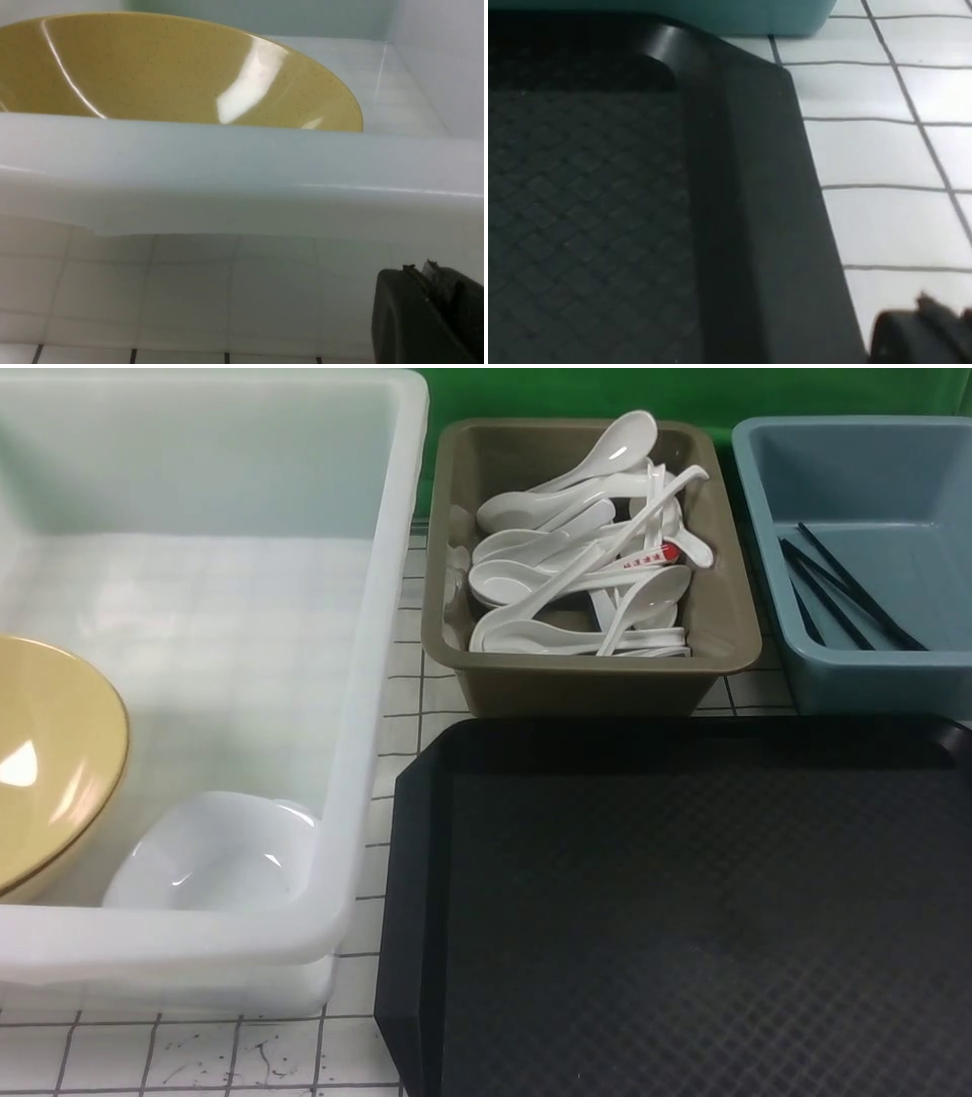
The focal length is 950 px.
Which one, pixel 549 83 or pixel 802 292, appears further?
pixel 549 83

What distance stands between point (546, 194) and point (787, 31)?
15.1cm

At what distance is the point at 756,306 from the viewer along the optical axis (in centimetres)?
27.7

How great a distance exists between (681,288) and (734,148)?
53mm

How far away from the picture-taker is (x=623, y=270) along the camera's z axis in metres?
0.311

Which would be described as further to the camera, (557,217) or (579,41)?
(579,41)

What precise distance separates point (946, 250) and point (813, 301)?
7.9 centimetres

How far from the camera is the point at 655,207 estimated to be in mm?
335

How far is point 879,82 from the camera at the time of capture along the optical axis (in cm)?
41.3

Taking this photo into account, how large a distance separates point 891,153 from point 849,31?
8.7 cm

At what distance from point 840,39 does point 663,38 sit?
85 mm

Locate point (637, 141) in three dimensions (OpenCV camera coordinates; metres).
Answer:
(-0.035, -0.015, 0.363)

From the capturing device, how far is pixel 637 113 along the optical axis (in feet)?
1.233

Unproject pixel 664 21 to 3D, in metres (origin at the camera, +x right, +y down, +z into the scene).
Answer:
(-0.027, -0.068, 0.403)

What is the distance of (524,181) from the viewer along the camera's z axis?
1.112ft

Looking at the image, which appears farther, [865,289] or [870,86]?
[870,86]

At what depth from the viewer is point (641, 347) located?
0.942 feet

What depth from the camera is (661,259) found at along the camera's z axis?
12.45 inches

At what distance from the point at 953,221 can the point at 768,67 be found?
87 millimetres

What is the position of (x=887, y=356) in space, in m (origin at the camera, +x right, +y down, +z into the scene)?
(0.016, 0.018, 0.104)

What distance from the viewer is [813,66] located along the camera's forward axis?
41.8 centimetres
